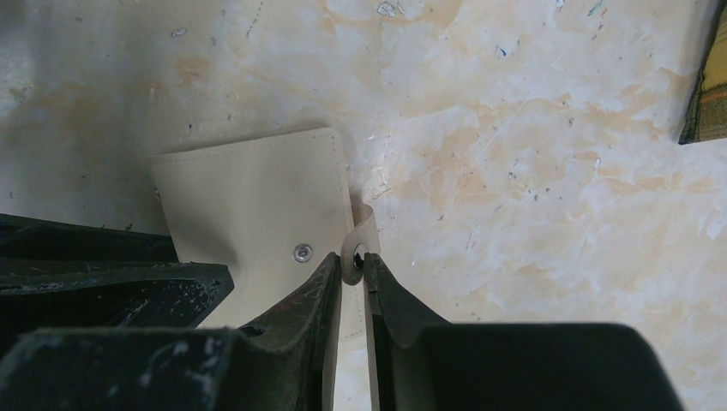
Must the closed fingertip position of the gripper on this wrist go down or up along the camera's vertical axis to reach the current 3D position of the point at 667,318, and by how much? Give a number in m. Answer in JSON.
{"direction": "down", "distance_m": 0.054}

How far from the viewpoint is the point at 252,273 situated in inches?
6.43

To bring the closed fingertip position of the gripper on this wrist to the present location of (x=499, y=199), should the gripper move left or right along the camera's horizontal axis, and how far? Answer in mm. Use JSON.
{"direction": "right", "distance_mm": 76}

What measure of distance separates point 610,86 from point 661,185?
0.072m

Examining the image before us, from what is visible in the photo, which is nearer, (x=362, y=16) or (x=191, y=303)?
(x=191, y=303)

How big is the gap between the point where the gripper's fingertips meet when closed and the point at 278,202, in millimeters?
41

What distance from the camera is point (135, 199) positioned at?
0.527 feet

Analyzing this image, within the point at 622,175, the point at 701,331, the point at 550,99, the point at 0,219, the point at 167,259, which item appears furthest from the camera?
the point at 701,331

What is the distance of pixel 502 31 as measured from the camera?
6.75 inches

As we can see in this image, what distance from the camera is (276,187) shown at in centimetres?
15.8

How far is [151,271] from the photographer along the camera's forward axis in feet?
0.389

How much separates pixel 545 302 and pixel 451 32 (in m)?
0.163

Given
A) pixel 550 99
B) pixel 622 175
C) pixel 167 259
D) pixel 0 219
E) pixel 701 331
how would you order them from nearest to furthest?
pixel 0 219 < pixel 167 259 < pixel 550 99 < pixel 622 175 < pixel 701 331

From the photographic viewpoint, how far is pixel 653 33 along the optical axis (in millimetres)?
186

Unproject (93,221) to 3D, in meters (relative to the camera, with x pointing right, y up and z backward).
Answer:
(-0.118, -0.006, -0.160)

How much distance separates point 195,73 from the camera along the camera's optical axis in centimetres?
15.2

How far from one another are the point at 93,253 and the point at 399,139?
0.437ft

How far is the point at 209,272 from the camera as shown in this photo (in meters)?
0.140

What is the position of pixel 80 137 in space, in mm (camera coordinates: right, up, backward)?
(-116, 29, -150)

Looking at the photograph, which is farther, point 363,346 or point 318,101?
point 363,346

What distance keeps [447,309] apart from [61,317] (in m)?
0.172

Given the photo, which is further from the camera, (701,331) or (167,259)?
(701,331)

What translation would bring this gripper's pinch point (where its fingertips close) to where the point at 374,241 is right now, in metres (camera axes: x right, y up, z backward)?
(0.009, 0.005, -0.022)

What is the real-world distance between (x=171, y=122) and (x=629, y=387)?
170 mm

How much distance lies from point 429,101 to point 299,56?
6.2 cm

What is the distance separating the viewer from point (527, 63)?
17.8cm

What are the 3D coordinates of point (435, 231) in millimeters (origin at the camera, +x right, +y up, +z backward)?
(37, -12, -194)
